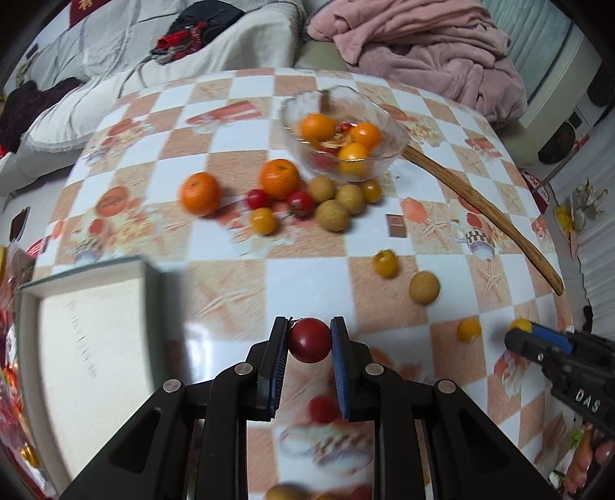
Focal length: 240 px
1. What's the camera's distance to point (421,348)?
I'd say 17.0 cm.
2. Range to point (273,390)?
Maybe 6.7 cm.
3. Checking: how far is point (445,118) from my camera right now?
The depth is 31.4 cm.
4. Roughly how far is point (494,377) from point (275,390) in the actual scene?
Around 22.9 cm.
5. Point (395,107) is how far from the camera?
Around 29.9 cm.
